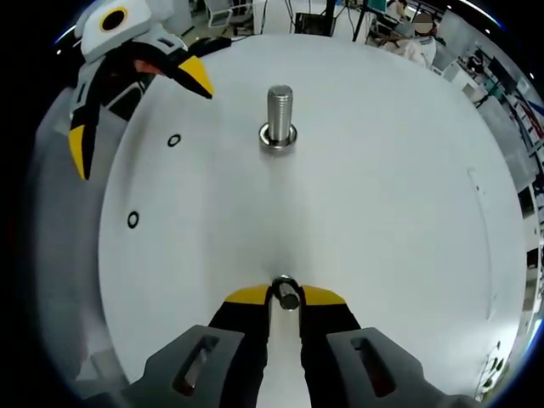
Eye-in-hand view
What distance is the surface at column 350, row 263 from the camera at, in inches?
5.3in

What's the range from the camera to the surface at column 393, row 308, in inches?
4.8in

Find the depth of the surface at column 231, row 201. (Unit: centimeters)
15.0cm

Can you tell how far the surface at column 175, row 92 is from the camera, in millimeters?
207mm

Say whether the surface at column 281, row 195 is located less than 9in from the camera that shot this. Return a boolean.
True

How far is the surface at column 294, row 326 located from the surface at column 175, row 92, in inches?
13.4in

